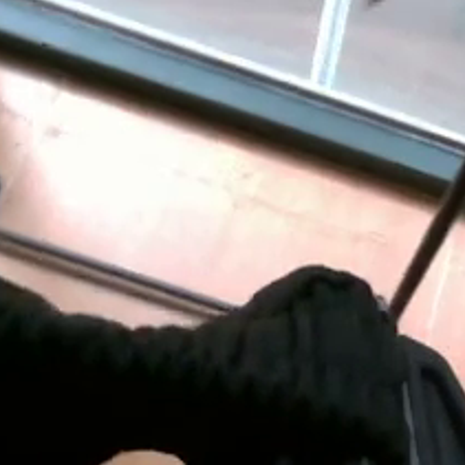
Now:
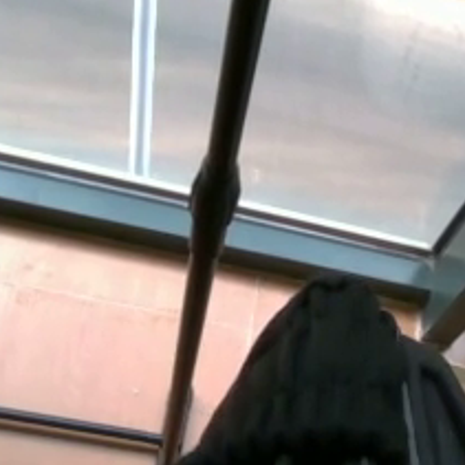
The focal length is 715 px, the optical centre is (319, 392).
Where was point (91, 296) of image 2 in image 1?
[301, 208]
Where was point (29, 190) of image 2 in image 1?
[255, 103]
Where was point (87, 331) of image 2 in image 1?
[294, 240]
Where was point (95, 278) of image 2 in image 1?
[306, 192]
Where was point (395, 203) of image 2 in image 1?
out of view
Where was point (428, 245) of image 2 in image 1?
out of view
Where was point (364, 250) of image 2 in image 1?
out of view
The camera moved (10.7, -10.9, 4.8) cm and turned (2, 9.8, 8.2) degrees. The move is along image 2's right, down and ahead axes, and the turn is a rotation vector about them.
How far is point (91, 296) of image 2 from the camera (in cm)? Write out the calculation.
In image 1: (301, 208)
Lens distortion: small
Corrected for the turn = (301, 208) rotated by (-2, -9.8, -8.2) degrees = (153, 244)
Parallax in x = 153 - 91 = 62 px
Pixels from centre = 153 - 319 = -166 px
Depth = (focal length × move right - pixels from centre × move ahead) / parallax = (715 × 10.7 - (-166) × 4.8) / 62 = (7650.5 - (-796.8)) / 62 = 8447.3 / 62 = 136.2 cm
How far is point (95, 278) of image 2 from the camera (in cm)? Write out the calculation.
In image 1: (306, 192)
Lens distortion: small
Corrected for the turn = (306, 192) rotated by (-2, -9.8, -8.2) degrees = (156, 227)
Parallax in x = 156 - 95 = 61 px
Pixels from centre = 156 - 319 = -163 px
Depth = (focal length × move right - pixels from centre × move ahead) / parallax = (715 × 10.7 - (-163) × 4.8) / 61 = (7650.5 - (-782.4)) / 61 = 8432.9 / 61 = 138.2 cm
